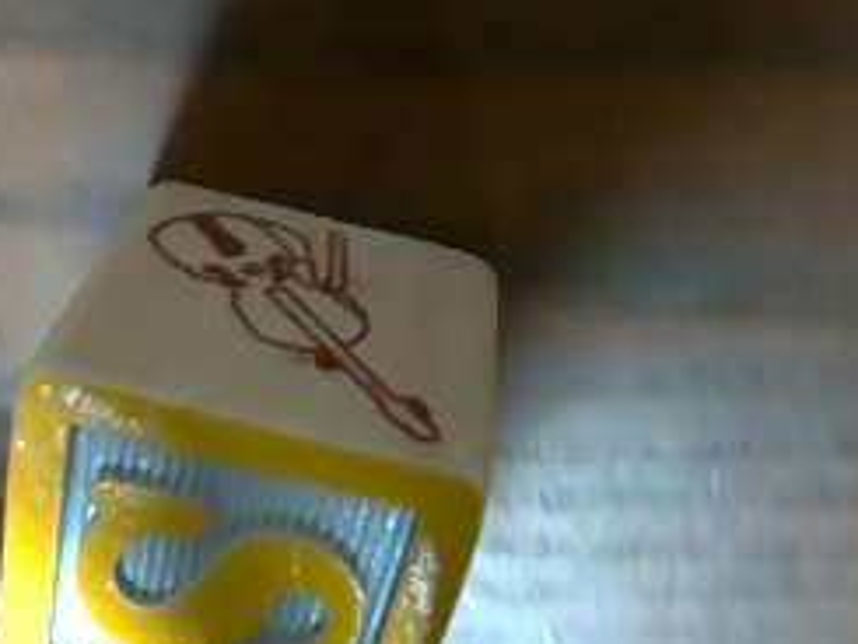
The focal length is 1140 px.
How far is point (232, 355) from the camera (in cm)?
7.8
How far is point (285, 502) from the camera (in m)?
0.075
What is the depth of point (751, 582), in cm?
10.6
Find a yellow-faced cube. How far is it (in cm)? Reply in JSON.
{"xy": [257, 400], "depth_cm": 7.5}
